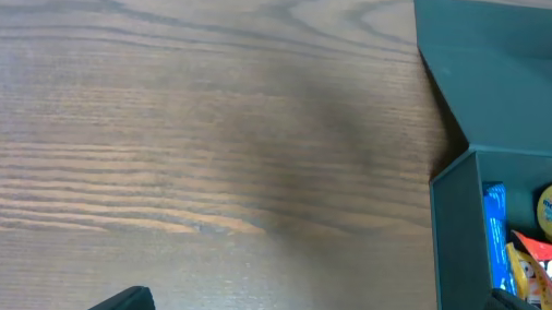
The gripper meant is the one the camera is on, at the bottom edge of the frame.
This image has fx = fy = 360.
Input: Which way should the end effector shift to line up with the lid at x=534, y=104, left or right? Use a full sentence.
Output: Relative to the end effector, the lid at x=534, y=104 falls on the right.
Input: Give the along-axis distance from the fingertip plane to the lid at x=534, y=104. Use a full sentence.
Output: Looking down the gripper's axis, the fingertips are behind the lid at x=534, y=104 by 26.1 centimetres.
